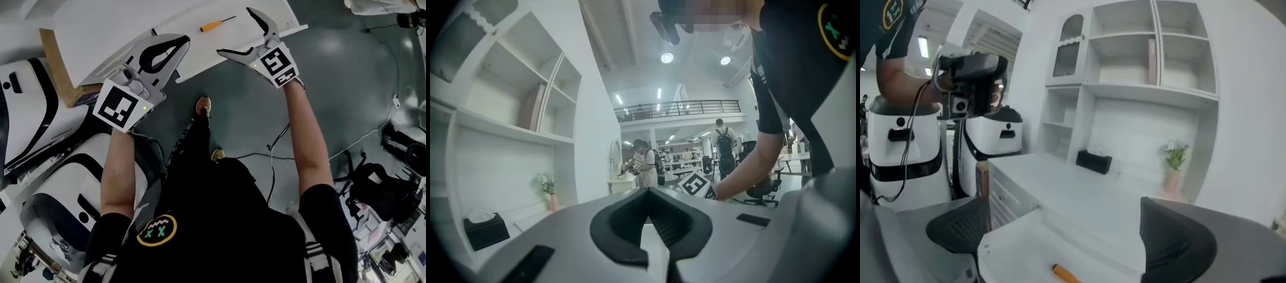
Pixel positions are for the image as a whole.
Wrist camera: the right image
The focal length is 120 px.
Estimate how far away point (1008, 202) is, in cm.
50.8
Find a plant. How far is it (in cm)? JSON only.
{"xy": [1173, 155], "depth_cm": 50.3}
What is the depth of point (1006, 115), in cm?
98.4
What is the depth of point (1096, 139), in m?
0.863
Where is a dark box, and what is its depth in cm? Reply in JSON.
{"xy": [1094, 161], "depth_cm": 70.0}
